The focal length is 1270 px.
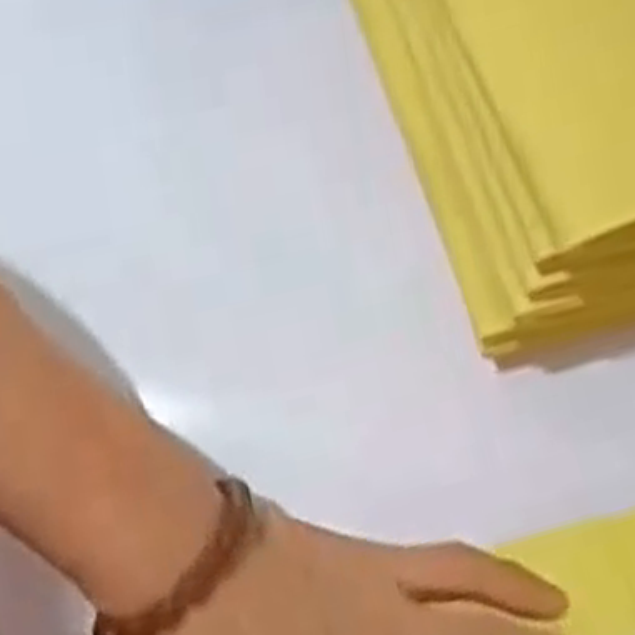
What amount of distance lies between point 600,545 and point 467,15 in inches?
6.90

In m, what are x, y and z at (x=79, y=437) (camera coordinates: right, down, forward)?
(-0.064, 0.032, 0.349)

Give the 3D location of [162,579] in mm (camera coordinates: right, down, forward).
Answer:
(-43, 72, 357)

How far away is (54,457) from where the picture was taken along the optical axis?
13.69 inches

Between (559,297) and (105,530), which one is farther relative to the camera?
(559,297)

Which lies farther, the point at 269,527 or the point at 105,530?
the point at 269,527

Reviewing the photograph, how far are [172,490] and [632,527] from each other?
15.3cm

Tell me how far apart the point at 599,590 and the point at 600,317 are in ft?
0.286

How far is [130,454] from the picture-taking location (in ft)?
1.167

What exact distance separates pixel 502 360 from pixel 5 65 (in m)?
0.248

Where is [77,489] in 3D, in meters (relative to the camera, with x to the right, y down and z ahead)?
(-0.065, 0.046, 0.349)

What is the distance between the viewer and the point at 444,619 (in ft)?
1.287

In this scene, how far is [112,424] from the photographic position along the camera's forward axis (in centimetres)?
35.4

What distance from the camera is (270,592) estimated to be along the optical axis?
14.87 inches

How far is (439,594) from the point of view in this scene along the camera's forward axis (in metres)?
0.394

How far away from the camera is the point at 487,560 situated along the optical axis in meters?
0.401

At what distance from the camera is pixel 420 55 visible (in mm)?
409

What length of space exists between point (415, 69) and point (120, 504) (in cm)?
16.8

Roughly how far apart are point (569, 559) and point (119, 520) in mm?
148

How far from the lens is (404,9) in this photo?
40.7 cm
